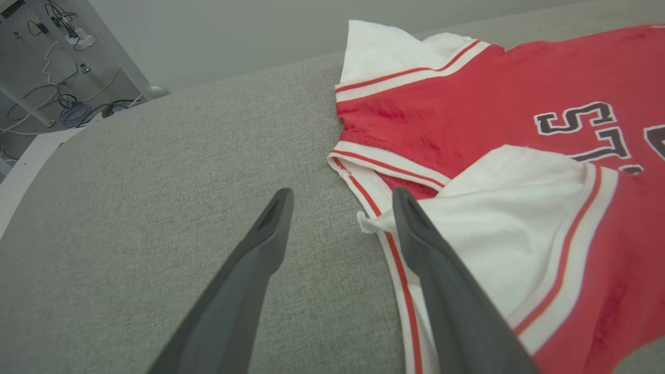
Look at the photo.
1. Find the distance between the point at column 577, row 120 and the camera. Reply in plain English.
The point at column 577, row 120 lies at roughly 18.8 centimetres from the camera.
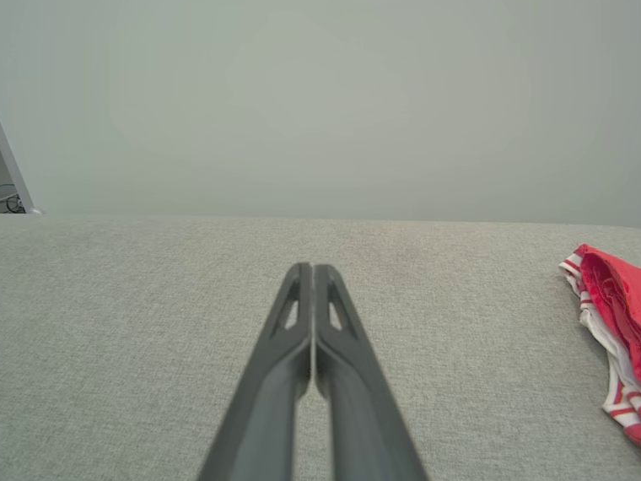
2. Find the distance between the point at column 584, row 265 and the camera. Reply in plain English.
The point at column 584, row 265 lies at roughly 32.9 centimetres from the camera.
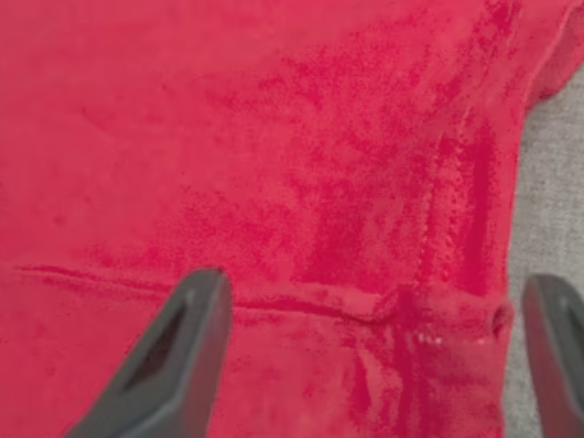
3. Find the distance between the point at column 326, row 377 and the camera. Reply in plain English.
The point at column 326, row 377 lies at roughly 14.5 centimetres from the camera.
